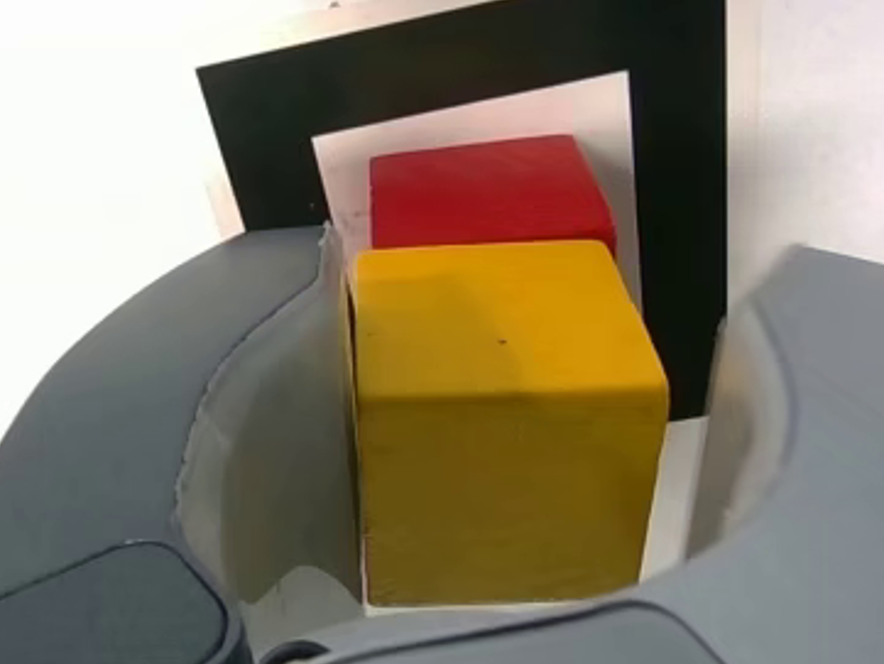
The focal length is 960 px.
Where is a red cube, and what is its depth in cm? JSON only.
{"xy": [503, 189], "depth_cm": 17.0}
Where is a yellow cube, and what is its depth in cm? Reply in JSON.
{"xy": [564, 464], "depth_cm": 12.2}
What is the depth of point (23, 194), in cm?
19.4
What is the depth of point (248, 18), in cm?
17.4
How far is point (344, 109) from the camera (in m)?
0.183
